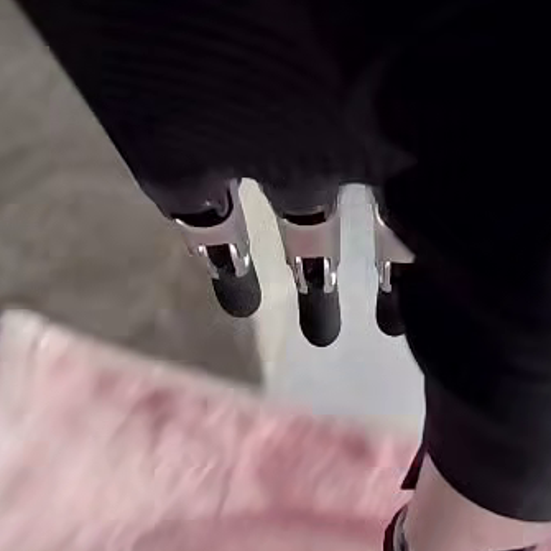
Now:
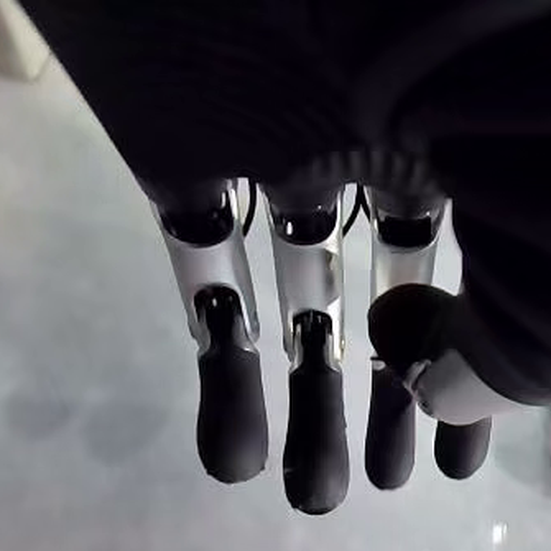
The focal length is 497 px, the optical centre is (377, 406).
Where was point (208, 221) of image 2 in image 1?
on the gripper
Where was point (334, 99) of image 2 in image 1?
on the gripper
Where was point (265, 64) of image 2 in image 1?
on the gripper
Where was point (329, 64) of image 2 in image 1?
on the gripper
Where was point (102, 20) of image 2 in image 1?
on the gripper
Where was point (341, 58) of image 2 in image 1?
on the gripper
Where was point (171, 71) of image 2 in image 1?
on the gripper
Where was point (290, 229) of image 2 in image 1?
on the gripper
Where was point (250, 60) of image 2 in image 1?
on the gripper
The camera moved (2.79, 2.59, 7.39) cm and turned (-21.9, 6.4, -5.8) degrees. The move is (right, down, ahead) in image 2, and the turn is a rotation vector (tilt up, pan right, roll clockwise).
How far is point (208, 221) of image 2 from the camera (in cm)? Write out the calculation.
Match in image 1: it moves with the camera, so can't triangulate
Estimated depth ~ 10.6 cm
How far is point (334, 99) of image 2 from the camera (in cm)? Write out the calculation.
Match in image 1: it moves with the camera, so can't triangulate
Estimated depth ~ 6.6 cm
